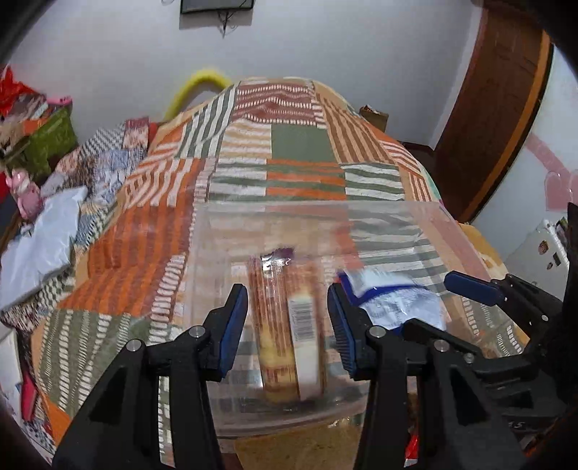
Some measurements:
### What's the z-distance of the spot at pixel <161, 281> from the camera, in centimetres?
About 19.2 centimetres.

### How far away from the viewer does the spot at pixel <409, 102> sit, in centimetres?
Around 147.7 centimetres.

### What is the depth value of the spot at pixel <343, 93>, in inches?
I'd estimate 53.0 inches.

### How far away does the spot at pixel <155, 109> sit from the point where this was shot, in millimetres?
1070 millimetres or so.

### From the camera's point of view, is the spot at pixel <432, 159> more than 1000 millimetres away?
Yes

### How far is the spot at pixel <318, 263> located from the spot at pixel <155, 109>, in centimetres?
The distance is about 147.4 centimetres.

